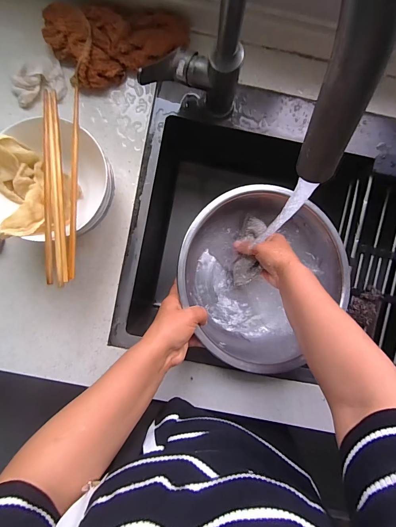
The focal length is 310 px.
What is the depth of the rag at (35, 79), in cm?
46.5
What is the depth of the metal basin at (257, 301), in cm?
50.4
